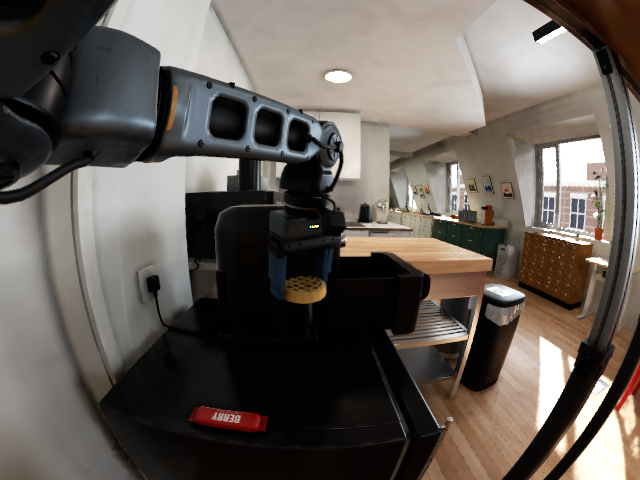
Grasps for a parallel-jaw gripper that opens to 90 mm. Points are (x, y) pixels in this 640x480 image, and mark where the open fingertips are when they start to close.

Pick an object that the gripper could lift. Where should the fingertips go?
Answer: [[224, 436], [232, 409]]

